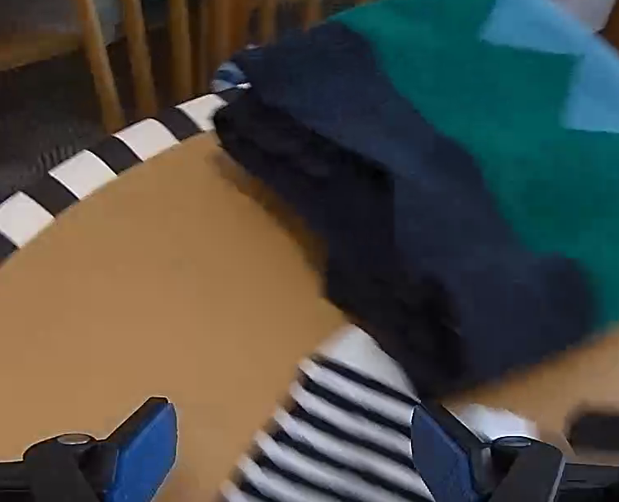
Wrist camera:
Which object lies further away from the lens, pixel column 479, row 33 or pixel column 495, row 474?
pixel column 479, row 33
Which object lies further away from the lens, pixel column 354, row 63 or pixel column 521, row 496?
pixel column 354, row 63
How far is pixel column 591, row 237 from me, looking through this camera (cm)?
That's 26.6 centimeters.
